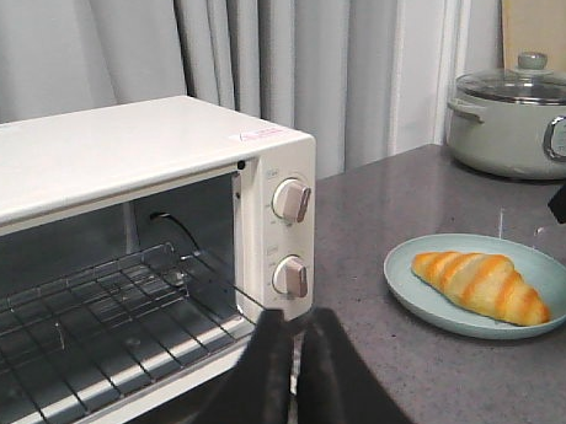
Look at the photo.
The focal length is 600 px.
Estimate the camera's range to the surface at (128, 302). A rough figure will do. About 0.57m
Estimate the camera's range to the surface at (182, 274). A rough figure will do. About 0.60m
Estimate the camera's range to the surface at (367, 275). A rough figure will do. About 0.70m
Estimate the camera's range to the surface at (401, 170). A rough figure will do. About 1.02m
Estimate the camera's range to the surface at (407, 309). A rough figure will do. About 0.63m
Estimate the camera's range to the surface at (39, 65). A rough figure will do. About 0.64m
